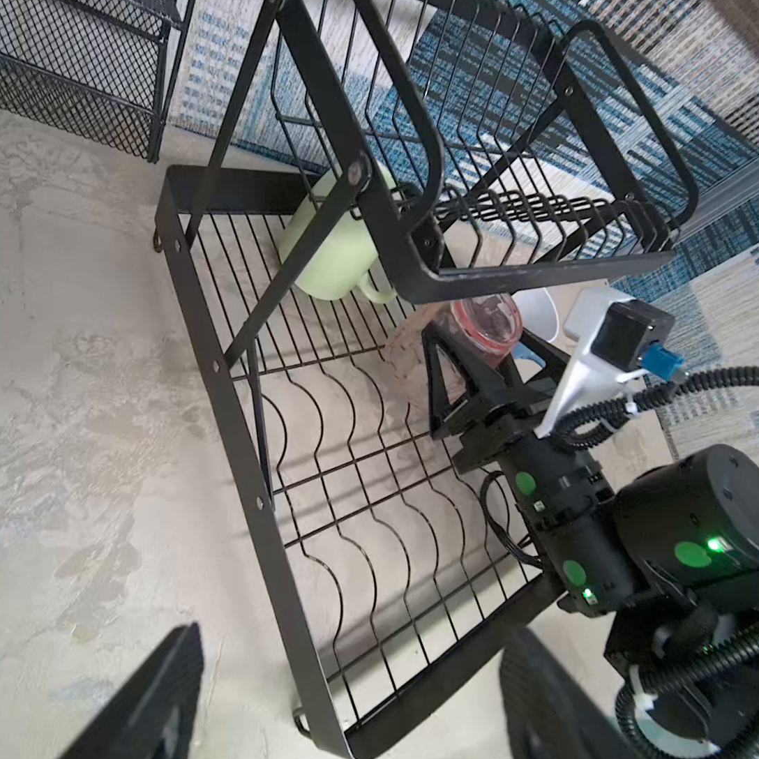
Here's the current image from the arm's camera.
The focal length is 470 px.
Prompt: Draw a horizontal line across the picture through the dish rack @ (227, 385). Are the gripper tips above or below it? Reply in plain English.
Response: The gripper tips appear below the dish rack @ (227, 385) in the picture.

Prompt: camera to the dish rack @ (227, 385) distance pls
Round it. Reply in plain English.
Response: The camera is separated from the dish rack @ (227, 385) by 0.33 m.

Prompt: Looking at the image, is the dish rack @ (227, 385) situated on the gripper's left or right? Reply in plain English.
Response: Relative to the gripper, the dish rack @ (227, 385) is on the left.

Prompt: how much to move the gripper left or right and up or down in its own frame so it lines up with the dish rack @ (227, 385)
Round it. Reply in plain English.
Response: The alignment correction needed for the dish rack @ (227, 385) in the gripper frame is 0.09 m left and 0.06 m down.

